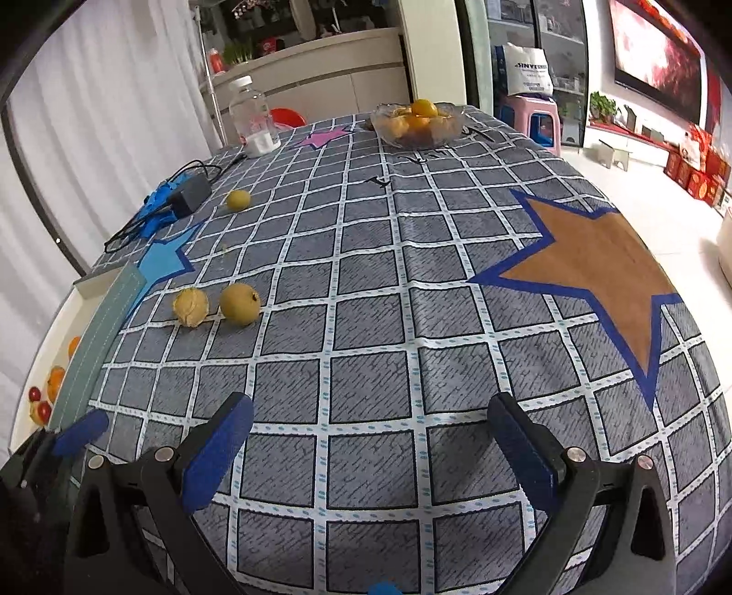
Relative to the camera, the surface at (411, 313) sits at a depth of one hundred fifty-one millimetres.
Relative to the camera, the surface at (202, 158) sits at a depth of one thousand two hundred eleven millimetres.
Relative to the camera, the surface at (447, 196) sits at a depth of two hundred twenty-two millimetres.
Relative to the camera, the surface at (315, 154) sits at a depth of three hundred sixty millimetres.
